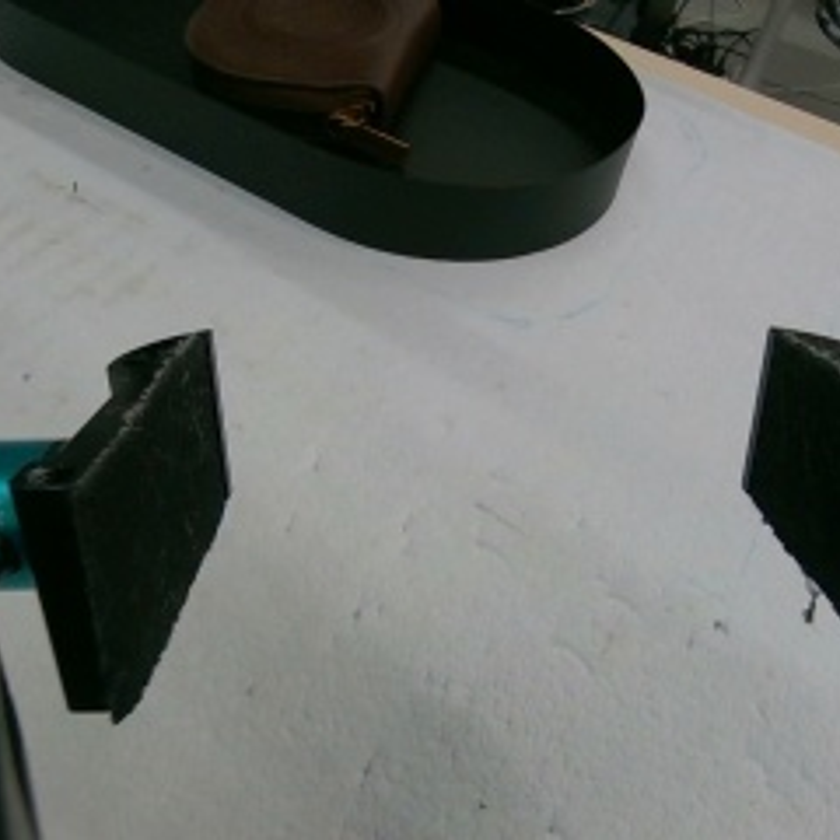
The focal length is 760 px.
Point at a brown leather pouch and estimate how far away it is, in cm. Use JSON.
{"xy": [299, 57], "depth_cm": 27.2}
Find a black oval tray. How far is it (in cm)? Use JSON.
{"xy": [523, 117], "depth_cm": 31.9}
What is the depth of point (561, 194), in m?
0.25
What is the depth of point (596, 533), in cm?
19.1
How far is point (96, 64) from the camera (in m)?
0.27
